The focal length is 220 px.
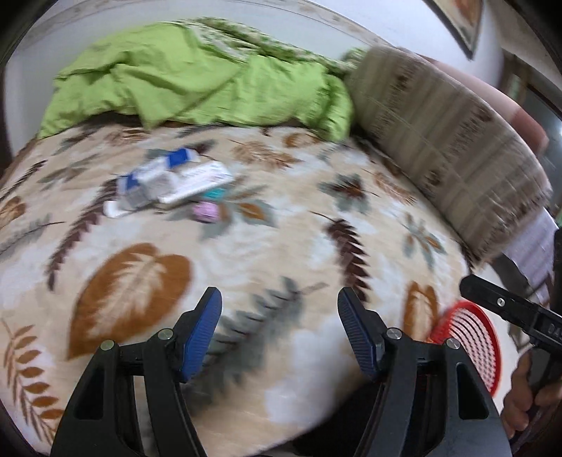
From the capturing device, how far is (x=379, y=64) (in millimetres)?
492

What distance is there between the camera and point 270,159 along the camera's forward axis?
445 millimetres

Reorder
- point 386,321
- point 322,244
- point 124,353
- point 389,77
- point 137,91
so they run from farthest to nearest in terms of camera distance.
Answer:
point 389,77 > point 137,91 > point 322,244 > point 386,321 > point 124,353

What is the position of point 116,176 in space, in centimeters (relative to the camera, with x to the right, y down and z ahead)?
(-28.5, -10.0, 28.7)

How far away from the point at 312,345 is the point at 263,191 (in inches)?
9.96

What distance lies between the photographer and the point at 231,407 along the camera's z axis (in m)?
0.136

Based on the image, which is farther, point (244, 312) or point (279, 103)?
point (279, 103)

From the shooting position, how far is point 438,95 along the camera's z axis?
0.387 metres

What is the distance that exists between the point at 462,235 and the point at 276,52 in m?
0.855

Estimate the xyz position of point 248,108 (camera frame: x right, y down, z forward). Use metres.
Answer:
(-0.093, -0.367, 0.548)

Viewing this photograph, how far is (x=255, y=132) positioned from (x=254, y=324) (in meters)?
0.517

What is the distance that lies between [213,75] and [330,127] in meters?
0.382

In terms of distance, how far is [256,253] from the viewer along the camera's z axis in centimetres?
26.2

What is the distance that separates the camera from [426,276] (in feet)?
0.987

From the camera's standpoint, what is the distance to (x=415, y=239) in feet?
1.192

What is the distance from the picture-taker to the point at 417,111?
0.461 m

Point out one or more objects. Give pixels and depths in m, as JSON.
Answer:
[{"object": "leaf-patterned beige bedspread", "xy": [281, 246], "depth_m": 0.278}]

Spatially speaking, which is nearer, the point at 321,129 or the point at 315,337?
the point at 315,337
